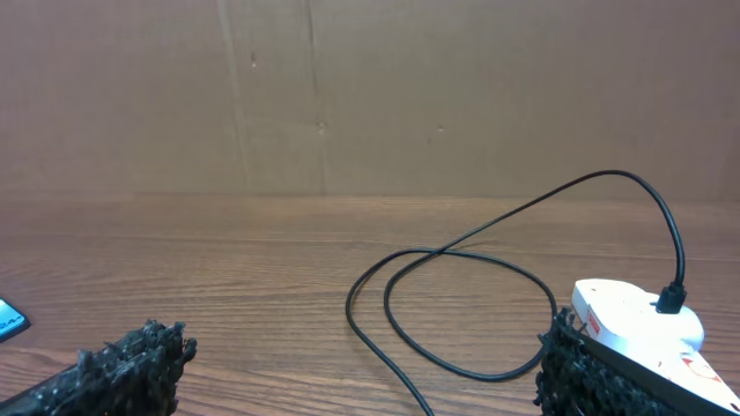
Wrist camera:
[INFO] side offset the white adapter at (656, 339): 8in right
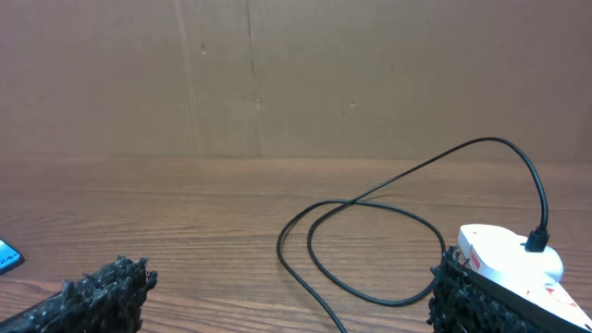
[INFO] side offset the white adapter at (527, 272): 8in right
